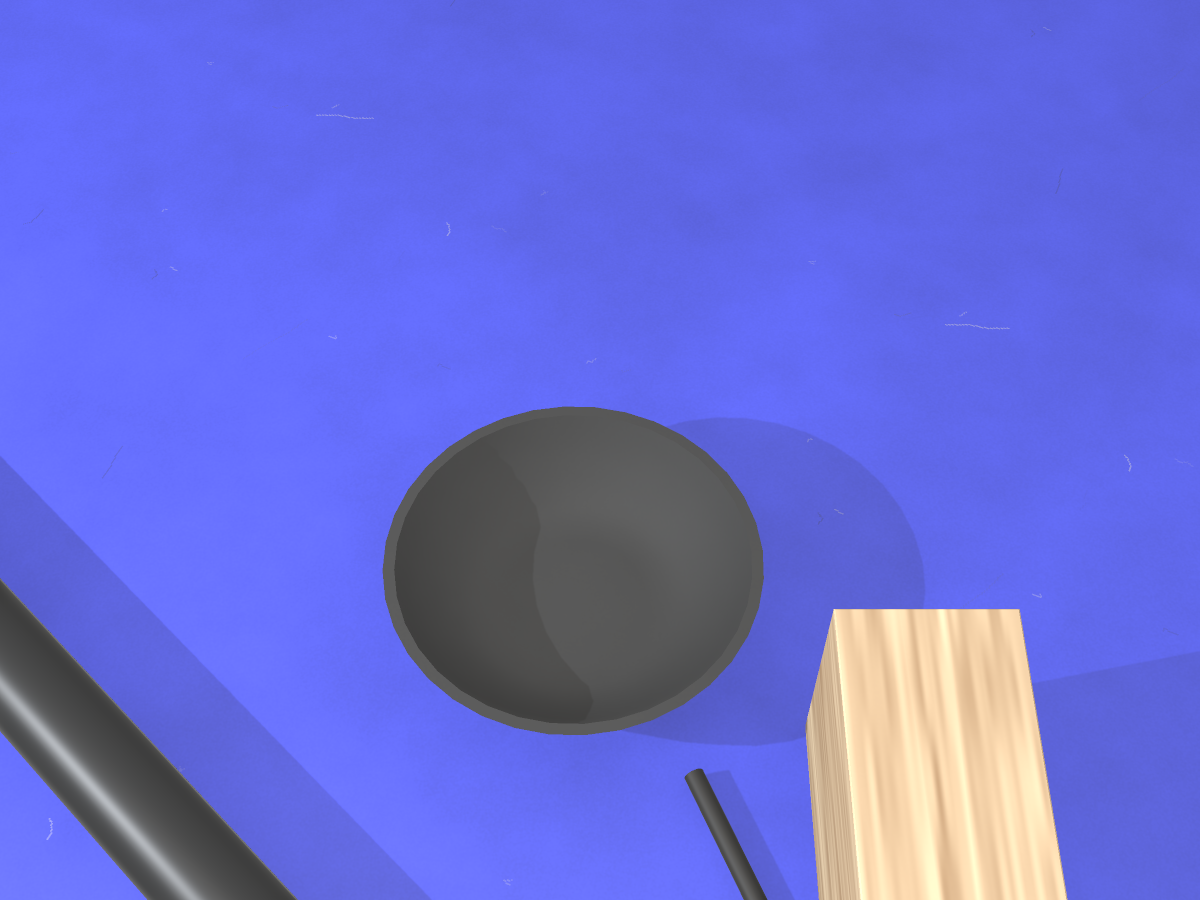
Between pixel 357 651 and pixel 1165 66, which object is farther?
pixel 1165 66

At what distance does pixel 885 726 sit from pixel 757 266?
0.197m

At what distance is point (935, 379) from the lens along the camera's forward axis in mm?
497

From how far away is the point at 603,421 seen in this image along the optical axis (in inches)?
18.03

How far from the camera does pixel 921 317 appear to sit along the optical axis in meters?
0.511

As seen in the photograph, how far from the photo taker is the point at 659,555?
45.7 cm

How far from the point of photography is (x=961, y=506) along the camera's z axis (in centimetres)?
47.2

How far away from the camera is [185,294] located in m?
0.515

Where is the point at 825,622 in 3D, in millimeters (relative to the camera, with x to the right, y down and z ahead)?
(61, 46, 451)

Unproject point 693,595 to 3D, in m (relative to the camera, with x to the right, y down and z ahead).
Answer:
(0.025, 0.039, 0.447)

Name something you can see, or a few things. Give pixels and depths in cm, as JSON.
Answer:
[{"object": "bowl", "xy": [573, 570], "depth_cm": 45.5}]

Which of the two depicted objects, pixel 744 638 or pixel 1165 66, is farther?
pixel 1165 66

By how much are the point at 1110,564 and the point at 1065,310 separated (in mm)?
90

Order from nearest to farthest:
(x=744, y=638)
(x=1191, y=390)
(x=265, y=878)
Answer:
1. (x=265, y=878)
2. (x=744, y=638)
3. (x=1191, y=390)

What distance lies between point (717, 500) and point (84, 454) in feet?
0.600

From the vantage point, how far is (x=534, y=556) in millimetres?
458

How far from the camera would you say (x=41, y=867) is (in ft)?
1.350
